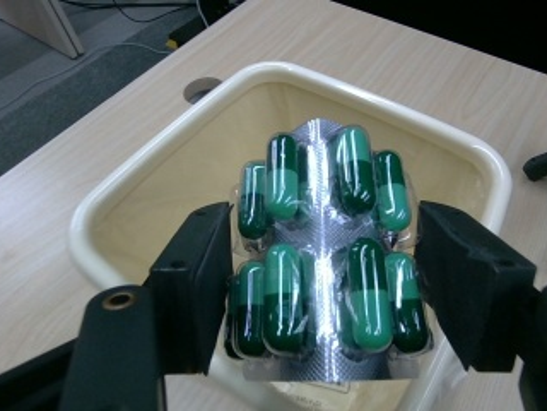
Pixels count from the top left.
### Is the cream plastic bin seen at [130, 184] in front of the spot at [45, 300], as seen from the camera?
yes

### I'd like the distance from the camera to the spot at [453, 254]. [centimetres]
It's roughly 8.0cm from the lens.

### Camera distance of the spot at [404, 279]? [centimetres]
Maybe 8.1cm.

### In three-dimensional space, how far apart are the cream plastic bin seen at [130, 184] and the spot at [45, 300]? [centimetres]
It's about 19.2cm.

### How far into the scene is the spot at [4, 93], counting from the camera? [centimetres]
144.2cm or so.

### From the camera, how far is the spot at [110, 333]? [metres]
0.060m from the camera.

